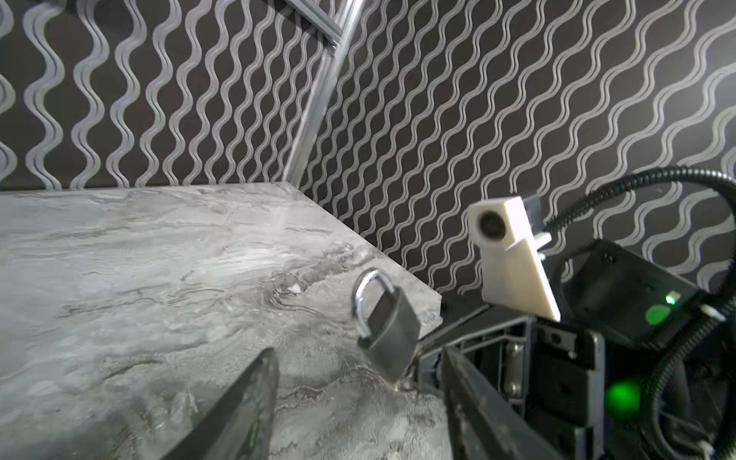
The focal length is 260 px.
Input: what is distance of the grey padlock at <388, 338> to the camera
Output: It's roughly 0.114 m from the lens.
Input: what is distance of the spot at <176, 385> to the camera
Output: It's roughly 0.233 m from the lens.
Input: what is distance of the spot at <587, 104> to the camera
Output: It's roughly 0.473 m from the lens.
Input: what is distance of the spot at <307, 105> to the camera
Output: It's roughly 0.734 m from the lens.
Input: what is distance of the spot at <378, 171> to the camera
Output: It's roughly 0.692 m from the lens.
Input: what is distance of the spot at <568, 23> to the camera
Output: It's roughly 0.471 m from the lens.
